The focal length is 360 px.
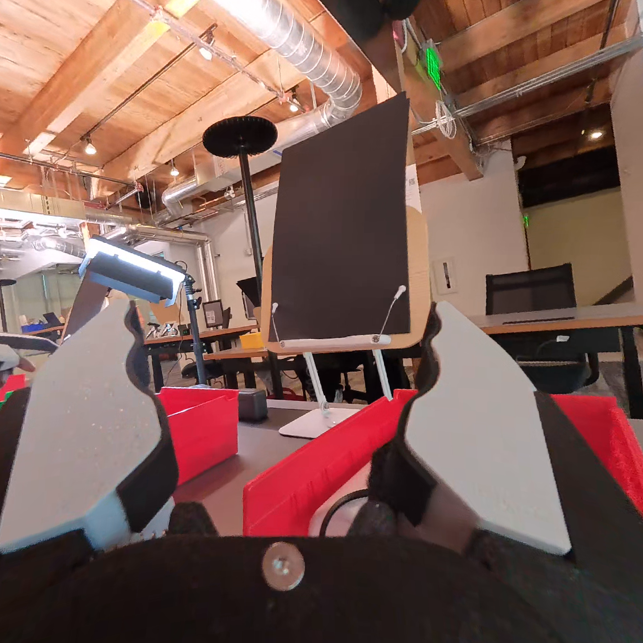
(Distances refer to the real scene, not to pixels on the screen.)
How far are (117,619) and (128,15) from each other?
3.635 meters

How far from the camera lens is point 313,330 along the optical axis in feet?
2.161

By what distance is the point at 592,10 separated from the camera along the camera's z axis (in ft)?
12.466

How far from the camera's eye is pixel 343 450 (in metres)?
0.353

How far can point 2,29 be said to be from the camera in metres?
2.525

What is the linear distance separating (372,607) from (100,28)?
3957 millimetres

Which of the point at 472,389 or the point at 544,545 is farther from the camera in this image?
the point at 472,389

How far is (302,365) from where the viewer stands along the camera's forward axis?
87.22 inches

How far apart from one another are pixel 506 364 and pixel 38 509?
0.344 feet

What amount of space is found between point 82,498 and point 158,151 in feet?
16.921

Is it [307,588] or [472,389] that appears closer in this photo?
[307,588]

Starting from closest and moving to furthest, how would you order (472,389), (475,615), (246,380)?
(475,615) < (472,389) < (246,380)

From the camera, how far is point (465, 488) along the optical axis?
0.222ft

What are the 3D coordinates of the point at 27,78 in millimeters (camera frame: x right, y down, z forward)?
(-2750, -2253, 3049)

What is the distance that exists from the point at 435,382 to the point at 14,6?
13.043ft

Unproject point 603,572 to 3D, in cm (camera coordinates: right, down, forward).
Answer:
(4.1, 3.7, 5.9)

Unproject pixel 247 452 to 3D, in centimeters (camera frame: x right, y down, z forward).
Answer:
(-12.5, 21.4, 58.2)

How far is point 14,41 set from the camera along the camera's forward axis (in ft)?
8.701

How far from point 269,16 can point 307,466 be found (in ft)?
8.546

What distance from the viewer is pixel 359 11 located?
214.0 cm

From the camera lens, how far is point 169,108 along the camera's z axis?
396.5 cm

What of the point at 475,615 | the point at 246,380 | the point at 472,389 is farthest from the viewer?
the point at 246,380
